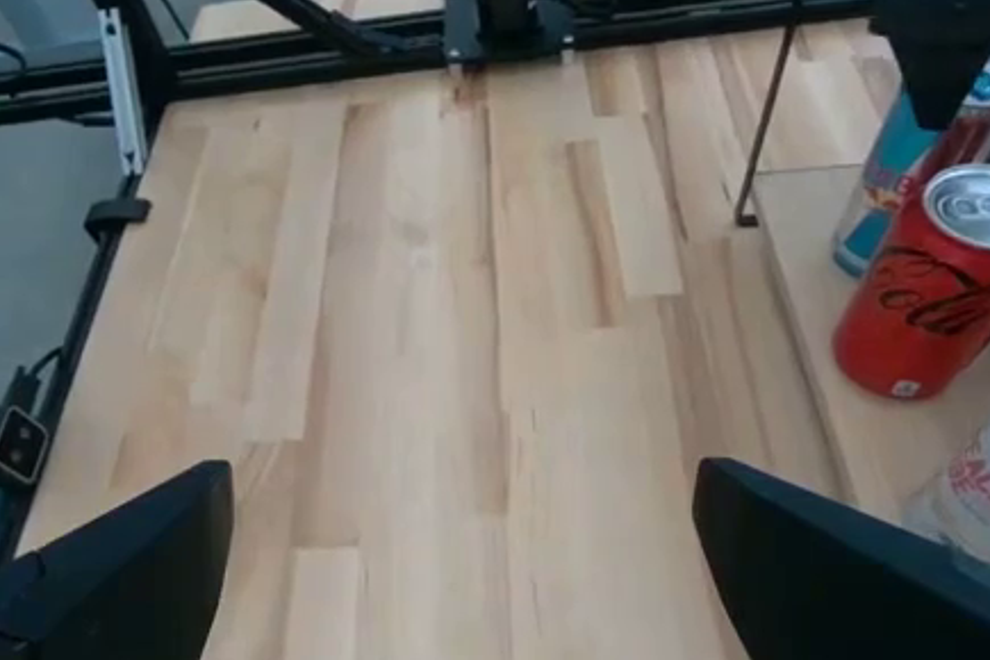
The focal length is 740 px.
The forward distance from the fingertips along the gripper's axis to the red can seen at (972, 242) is 0.219 meters.
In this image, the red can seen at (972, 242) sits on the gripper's right.
